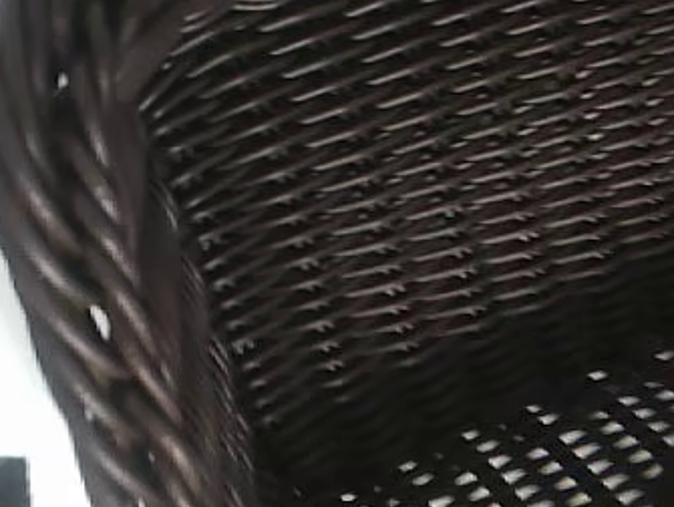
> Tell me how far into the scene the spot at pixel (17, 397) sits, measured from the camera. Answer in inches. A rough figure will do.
10 in
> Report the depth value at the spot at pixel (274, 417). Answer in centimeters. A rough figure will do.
28 cm
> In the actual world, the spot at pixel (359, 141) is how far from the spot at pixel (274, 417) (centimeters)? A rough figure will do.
8 cm
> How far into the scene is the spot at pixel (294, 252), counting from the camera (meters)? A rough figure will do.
0.27 m
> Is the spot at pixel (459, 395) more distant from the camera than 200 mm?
yep
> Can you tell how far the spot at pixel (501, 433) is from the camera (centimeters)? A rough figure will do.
31 cm
